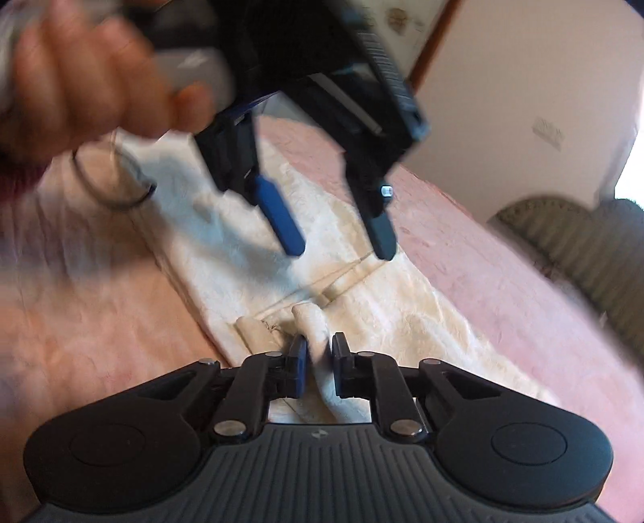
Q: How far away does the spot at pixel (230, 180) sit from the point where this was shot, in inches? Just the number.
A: 7.1
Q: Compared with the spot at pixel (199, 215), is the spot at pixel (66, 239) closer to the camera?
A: yes
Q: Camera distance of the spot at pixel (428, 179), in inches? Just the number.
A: 61.4
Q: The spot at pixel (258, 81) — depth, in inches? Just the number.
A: 4.5
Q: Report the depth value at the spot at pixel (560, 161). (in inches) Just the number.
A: 41.6
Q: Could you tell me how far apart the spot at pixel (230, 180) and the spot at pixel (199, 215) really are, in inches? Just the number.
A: 2.4
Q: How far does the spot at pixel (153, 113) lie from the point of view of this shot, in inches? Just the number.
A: 4.0
